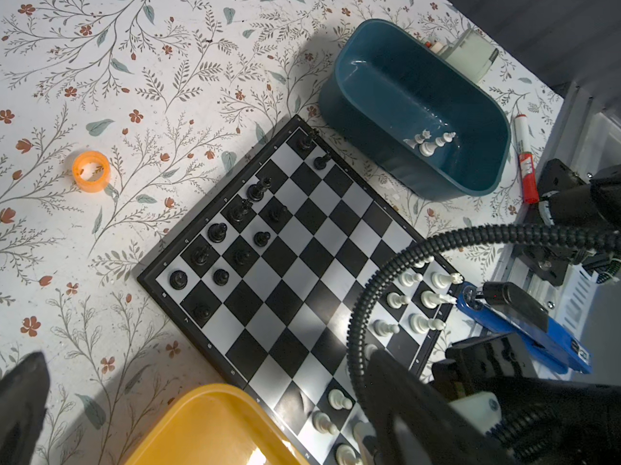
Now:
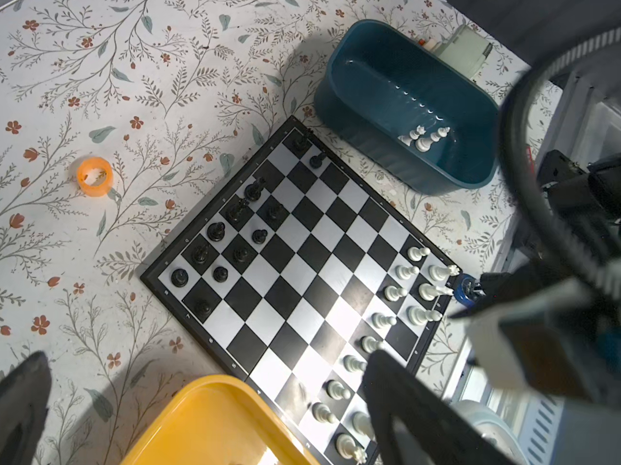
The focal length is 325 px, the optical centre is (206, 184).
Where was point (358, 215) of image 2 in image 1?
[361, 219]
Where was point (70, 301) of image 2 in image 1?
[63, 302]
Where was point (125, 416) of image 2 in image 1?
[118, 424]
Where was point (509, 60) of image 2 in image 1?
[512, 66]
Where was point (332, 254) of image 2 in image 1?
[335, 258]
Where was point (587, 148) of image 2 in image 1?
[586, 158]
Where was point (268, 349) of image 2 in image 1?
[269, 355]
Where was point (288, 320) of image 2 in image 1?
[289, 326]
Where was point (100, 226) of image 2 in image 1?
[95, 223]
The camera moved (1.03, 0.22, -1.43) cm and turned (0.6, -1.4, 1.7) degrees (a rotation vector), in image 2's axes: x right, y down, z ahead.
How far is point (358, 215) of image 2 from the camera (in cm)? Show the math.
In image 1: (361, 219)
Lens distortion: small
With the camera's turn undone = (361, 219) rotated by (-0.6, 1.4, -1.7) degrees = (372, 218)
Disparity in x = 372 - 358 = 14 px
Pixels from centre = 372 - 206 = 166 px
Depth = (focal length * move right - pixels from centre * move ahead) / disparity = (325 * 1.03 - 166 * (-1.43)) / 14 = (334.75 - (-237.38)) / 14 = 572.13 / 14 = 40.9 cm
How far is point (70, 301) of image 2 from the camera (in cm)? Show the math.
In image 1: (63, 302)
Lens distortion: small, but non-square pixels can throw off triangulation
Depth: about 33.1 cm
